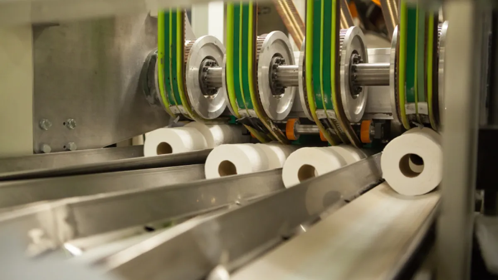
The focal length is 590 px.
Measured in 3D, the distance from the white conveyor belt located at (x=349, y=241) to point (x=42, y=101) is 66 centimeters.
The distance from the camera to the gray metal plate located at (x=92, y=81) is 126 centimeters.
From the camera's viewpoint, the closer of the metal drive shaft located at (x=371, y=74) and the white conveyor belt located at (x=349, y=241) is the white conveyor belt.
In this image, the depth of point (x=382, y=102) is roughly 122 centimeters.
